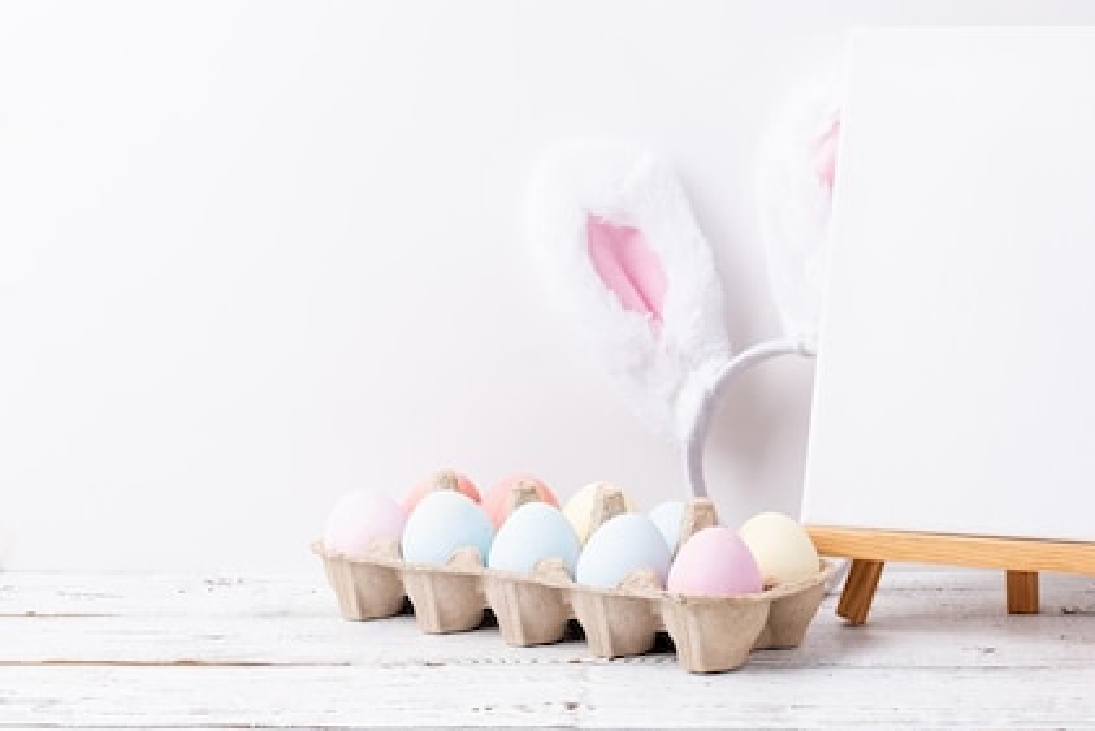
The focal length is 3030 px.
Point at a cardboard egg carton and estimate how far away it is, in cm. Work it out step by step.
Pixel: (576, 602)
Endpoints: (331, 581), (810, 617)
Apparent span = sqrt((810 - 331)^2 + (617 - 581)^2) = 480 px
Physical span ≈ 22.6 cm
Distance = focal length * physical span / apparent span = 3030 * 22.6 / 480 = 142.7 cm
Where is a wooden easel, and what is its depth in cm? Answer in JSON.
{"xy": [987, 558], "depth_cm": 144.3}
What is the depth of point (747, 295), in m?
1.634
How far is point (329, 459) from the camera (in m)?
1.642
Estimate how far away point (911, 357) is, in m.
1.480
